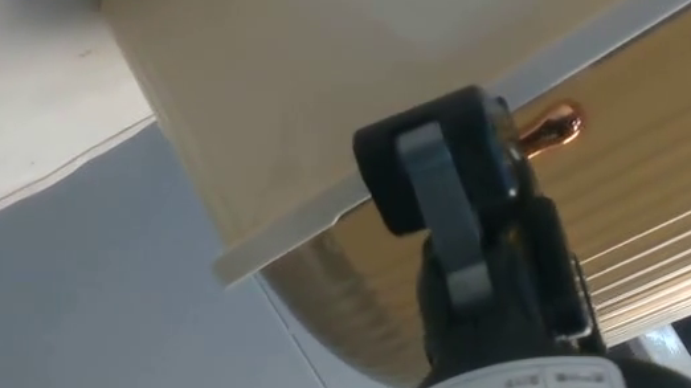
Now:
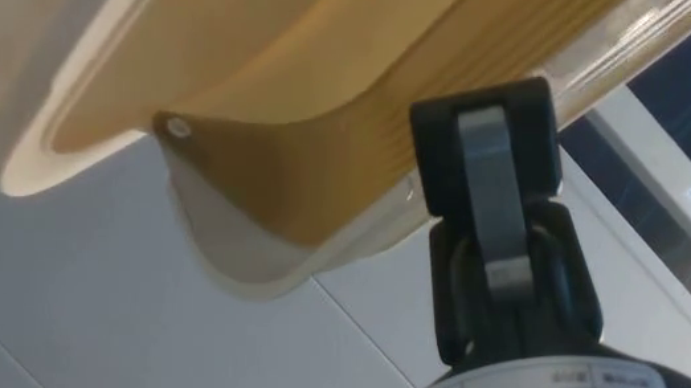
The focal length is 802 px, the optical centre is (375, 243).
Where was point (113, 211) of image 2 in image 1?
[127, 263]
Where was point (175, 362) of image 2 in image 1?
out of view
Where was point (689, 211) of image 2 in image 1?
[653, 353]
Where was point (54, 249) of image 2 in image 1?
[62, 291]
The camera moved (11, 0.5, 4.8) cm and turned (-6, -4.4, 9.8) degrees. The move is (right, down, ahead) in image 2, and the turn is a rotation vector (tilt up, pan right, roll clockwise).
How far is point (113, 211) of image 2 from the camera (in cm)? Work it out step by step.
Same point in image 1: (127, 263)
Lens distortion: small
Corrected for the turn = (127, 263) rotated by (6, 4.4, -9.8) degrees = (192, 216)
Disparity in x = 192 − 113 = 79 px
Pixels from centre = 192 − 375 = -183 px
Depth = (focal length × move right − pixels from centre × move ahead) ÷ disparity = (802 × 11 − (-183) × 4.8) ÷ 79 = (8822 − (-878.4)) ÷ 79 = 9700.4 ÷ 79 = 122.8 cm
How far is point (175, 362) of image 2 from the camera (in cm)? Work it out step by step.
Same point in image 1: out of view, so can't triangulate
Estimated depth ≈ 126.1 cm
